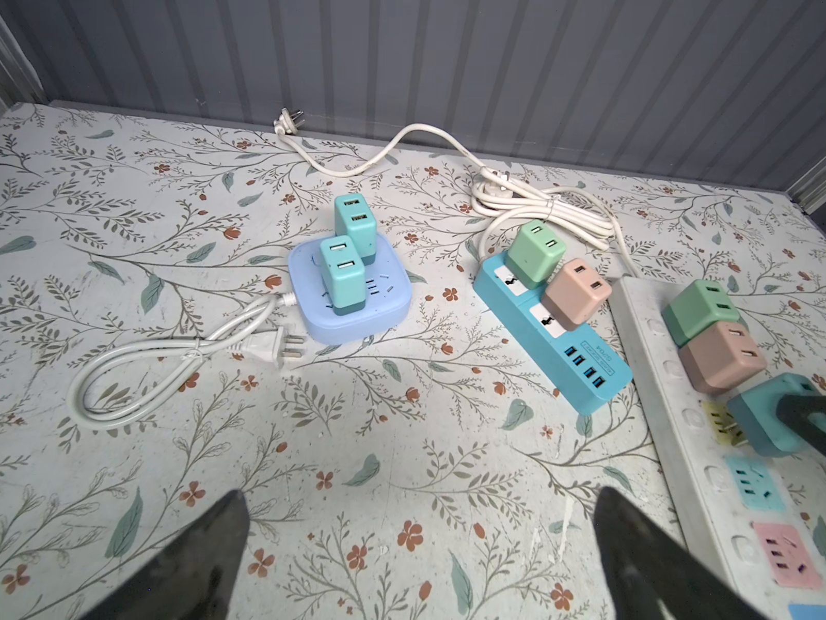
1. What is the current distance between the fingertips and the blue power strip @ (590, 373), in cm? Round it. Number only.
25
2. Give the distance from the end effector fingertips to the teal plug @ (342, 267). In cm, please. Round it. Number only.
19
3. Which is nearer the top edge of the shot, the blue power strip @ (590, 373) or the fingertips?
the blue power strip @ (590, 373)
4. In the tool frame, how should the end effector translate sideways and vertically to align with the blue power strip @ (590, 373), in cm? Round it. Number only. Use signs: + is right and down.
15, 9
